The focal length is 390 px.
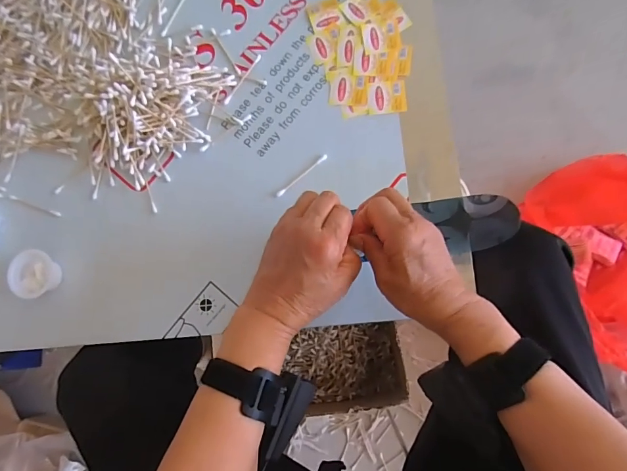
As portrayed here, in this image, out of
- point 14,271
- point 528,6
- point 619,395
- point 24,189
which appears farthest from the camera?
point 528,6

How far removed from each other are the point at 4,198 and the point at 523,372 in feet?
1.882

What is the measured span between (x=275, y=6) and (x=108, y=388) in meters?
0.496

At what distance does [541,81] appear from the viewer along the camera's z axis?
0.918m

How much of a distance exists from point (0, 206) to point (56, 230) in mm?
78

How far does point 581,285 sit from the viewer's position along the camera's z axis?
0.814 m

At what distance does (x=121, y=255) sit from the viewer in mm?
445

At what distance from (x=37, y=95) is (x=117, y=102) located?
14.8 cm

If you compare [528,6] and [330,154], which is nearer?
[330,154]

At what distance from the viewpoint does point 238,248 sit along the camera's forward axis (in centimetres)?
44.6

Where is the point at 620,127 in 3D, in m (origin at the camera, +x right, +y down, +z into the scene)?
(0.670, -0.231, 0.910)

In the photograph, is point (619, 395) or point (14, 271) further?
point (619, 395)

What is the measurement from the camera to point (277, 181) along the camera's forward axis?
1.501ft

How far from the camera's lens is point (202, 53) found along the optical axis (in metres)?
0.496

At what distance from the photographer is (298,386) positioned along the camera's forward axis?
318mm

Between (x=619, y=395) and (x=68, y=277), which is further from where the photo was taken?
(x=619, y=395)

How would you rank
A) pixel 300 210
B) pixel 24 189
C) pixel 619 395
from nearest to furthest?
pixel 300 210, pixel 24 189, pixel 619 395

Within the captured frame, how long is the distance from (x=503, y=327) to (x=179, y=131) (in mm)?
392

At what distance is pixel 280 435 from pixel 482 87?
893 millimetres

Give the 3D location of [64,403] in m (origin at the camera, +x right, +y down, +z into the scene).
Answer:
(-0.264, 0.178, 0.393)

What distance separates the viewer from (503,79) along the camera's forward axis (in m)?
0.925

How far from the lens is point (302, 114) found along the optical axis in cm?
47.5

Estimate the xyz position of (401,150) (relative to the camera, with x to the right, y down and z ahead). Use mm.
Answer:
(98, -93, 454)
